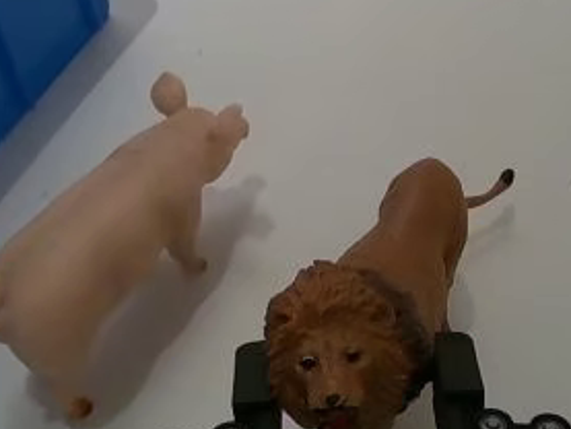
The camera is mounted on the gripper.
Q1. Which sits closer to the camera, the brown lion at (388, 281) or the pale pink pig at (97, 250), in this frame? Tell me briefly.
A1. Closer: the brown lion

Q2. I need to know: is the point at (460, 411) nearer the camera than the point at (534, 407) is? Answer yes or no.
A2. yes

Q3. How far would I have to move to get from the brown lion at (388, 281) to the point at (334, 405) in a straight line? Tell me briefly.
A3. Around 2.8 centimeters, point to point.

